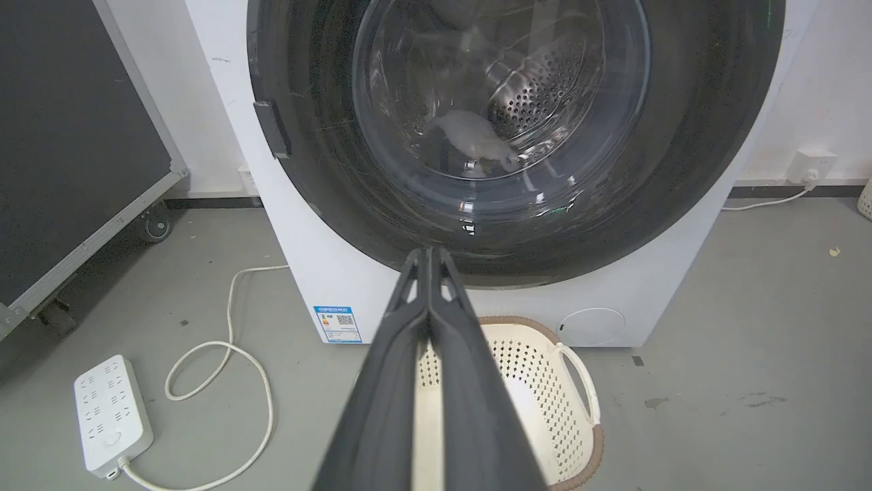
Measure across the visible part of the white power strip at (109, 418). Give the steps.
Real size ~ 11.7 cm
Opposite edges: (80, 427), (143, 408)
Size in the image = sqrt((143 - 80)**2 + (427 - 408)**2) = 66 px
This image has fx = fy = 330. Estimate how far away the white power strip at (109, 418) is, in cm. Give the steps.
Distance from the camera = focal length * real size / size in the image = 330 * 11.7 / 66 = 58.5 cm
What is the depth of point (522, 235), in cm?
41.8
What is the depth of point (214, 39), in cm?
33.3
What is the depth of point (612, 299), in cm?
53.4
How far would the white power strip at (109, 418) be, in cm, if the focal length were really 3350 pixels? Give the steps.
Distance from the camera = focal length * real size / size in the image = 3350 * 11.7 / 66 = 593.9 cm
